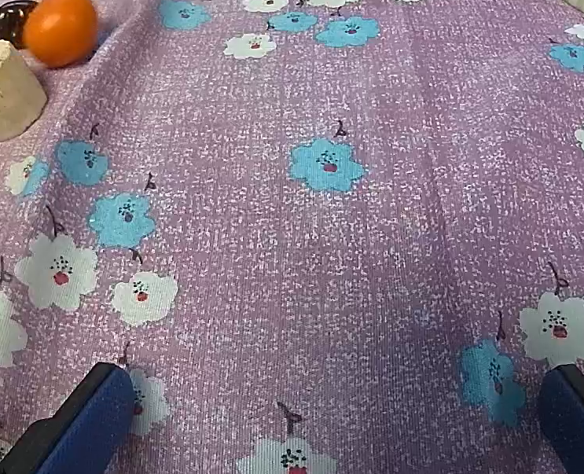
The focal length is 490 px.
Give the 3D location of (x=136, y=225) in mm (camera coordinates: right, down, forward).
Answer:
(-47, -3, 140)

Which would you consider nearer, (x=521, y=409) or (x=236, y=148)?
(x=521, y=409)

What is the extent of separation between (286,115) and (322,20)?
0.200ft

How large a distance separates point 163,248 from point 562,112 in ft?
0.480

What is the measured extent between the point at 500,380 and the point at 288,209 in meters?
0.075

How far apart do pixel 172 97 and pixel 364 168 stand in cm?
7.7

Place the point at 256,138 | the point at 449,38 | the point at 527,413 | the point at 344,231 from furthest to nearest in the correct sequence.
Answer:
the point at 449,38, the point at 256,138, the point at 344,231, the point at 527,413

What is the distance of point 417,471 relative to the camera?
0.098 m

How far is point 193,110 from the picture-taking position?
164 mm

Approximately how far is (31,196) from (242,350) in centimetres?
7.7

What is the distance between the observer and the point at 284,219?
13.8cm

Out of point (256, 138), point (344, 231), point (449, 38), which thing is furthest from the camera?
point (449, 38)

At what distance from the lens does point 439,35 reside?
0.181 m

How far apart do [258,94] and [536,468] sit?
5.71 inches

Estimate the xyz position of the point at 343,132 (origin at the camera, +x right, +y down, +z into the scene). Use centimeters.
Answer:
(1.7, -3.4, 15.4)

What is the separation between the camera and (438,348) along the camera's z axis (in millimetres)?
114

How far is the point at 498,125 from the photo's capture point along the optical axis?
15.2 cm

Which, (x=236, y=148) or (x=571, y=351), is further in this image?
(x=236, y=148)

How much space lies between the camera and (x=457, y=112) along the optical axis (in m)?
0.156

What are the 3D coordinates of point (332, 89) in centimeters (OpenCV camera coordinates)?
(1.4, -5.2, 16.5)

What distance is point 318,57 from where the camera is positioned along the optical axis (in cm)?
17.6

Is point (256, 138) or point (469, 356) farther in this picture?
point (256, 138)

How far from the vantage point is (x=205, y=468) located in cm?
10.2
